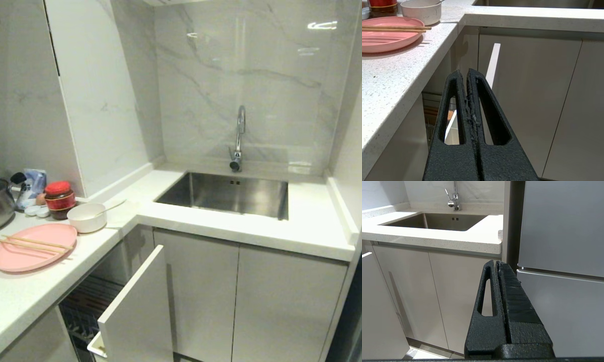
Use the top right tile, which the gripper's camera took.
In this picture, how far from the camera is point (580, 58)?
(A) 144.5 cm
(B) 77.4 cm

B

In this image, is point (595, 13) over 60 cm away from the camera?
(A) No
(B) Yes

B

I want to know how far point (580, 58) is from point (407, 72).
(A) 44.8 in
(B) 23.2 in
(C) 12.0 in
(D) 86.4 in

B

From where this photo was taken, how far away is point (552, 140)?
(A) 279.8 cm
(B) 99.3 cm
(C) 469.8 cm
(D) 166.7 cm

B

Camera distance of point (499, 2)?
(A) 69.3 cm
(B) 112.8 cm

B

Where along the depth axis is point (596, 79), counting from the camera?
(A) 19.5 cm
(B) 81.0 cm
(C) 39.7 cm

B

